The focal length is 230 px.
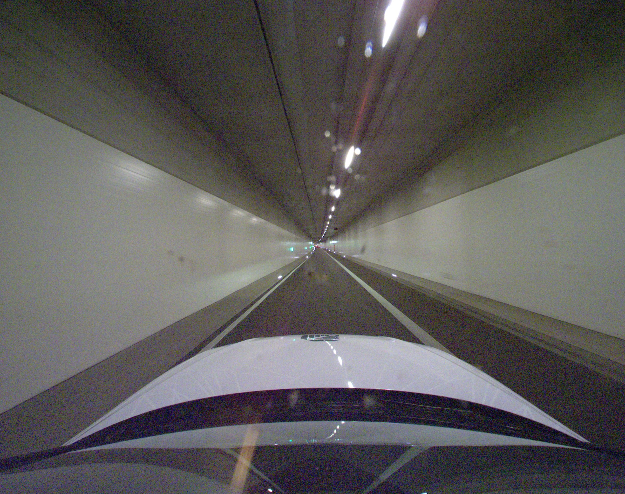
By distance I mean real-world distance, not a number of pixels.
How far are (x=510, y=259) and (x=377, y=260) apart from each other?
1338cm

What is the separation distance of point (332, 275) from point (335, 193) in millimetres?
5655

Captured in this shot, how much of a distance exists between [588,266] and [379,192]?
12.2m

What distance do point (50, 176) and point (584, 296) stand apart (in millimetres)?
7870

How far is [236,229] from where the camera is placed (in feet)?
27.5

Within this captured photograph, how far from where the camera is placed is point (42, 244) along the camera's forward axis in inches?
100

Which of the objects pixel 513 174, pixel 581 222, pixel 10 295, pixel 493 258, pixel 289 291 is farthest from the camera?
pixel 289 291

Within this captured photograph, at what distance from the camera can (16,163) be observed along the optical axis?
2362 millimetres

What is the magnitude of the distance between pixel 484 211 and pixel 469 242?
1085mm

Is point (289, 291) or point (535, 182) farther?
point (289, 291)

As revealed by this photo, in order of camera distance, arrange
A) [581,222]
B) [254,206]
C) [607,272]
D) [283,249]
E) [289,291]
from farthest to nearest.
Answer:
[283,249], [254,206], [289,291], [581,222], [607,272]

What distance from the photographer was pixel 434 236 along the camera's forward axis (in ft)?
30.3

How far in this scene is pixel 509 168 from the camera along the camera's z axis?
5483mm

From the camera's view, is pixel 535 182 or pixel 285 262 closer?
pixel 535 182

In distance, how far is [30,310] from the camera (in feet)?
7.92

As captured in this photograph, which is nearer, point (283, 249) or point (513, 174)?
point (513, 174)

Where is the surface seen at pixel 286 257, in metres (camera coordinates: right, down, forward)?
(-2.61, 1.05, 20.31)

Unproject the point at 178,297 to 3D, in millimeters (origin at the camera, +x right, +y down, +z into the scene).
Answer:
(-2906, 1076, 4918)

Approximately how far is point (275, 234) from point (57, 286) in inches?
511

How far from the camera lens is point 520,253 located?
526 centimetres

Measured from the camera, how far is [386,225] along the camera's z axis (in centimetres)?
1588

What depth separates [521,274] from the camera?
5.24 meters

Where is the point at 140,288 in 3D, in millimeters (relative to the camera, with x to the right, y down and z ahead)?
(-2934, 702, 3891)
